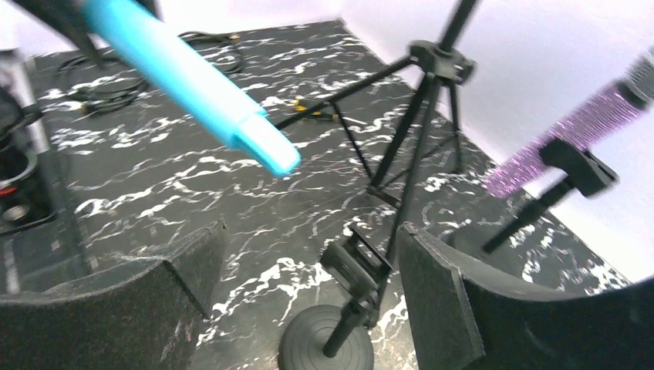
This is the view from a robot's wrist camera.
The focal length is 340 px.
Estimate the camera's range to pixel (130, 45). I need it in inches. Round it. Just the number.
8

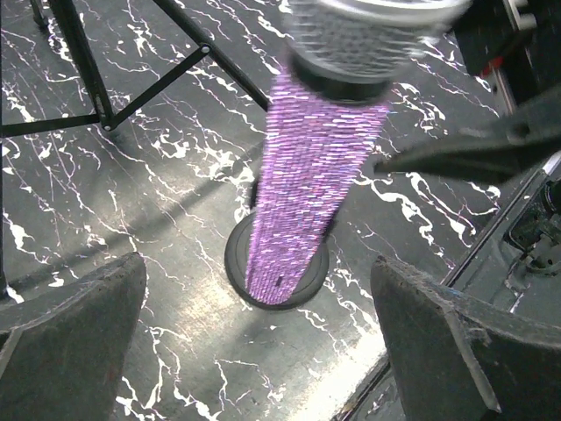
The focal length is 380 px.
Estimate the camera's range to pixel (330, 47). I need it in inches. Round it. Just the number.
5

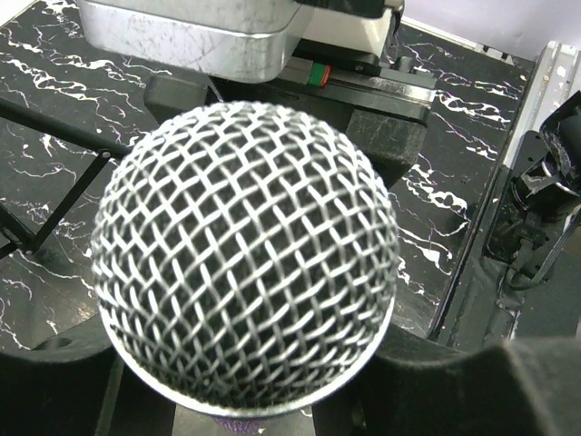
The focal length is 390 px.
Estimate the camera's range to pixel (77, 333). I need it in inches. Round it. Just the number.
3

